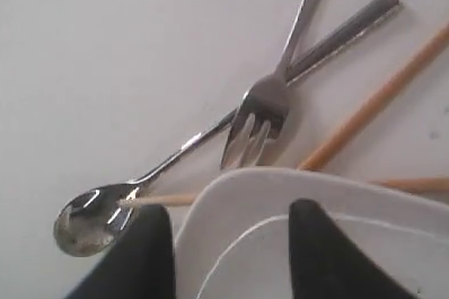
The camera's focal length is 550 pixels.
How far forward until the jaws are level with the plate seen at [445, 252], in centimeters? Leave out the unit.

12

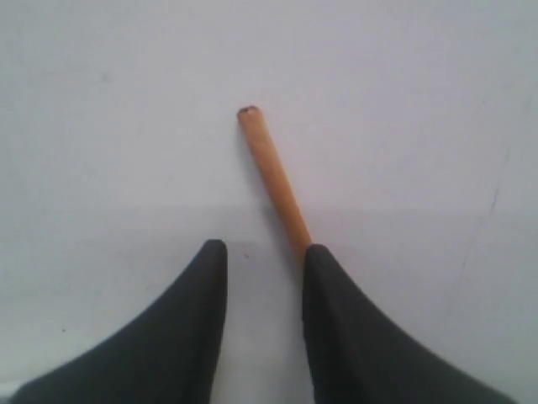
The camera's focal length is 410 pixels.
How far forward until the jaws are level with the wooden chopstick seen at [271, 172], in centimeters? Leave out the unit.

2

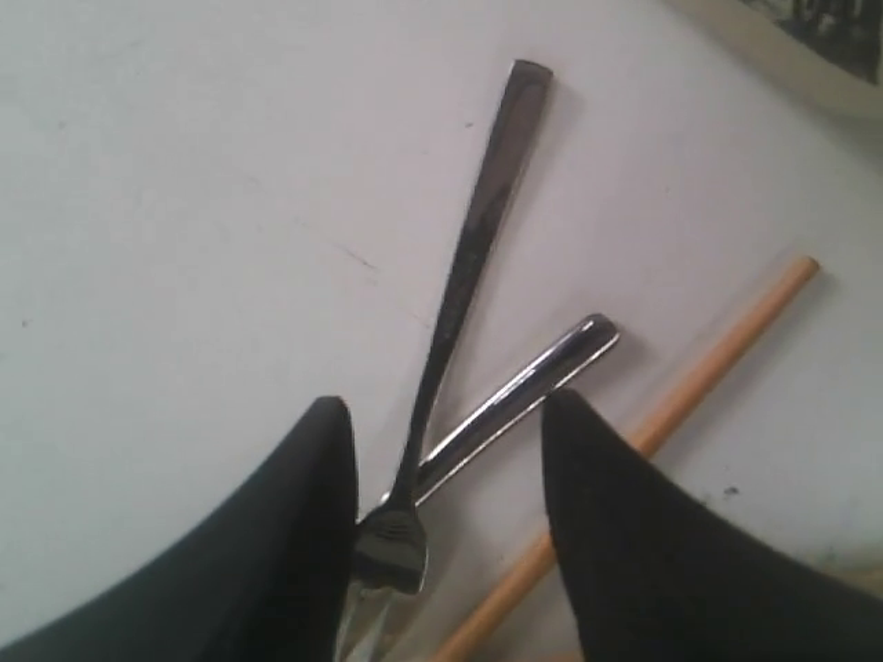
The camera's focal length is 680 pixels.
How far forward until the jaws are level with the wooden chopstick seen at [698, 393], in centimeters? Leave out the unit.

5

